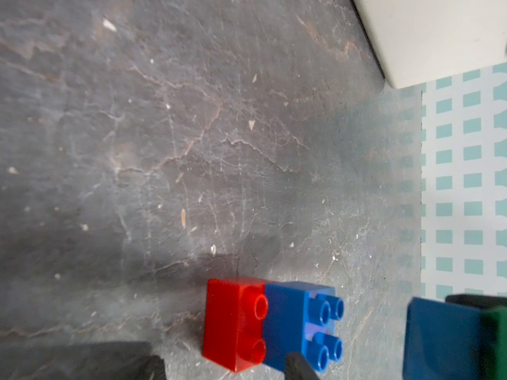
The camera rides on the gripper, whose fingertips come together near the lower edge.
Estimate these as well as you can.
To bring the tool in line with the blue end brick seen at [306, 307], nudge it right.
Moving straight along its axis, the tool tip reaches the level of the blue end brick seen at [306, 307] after 17 mm.
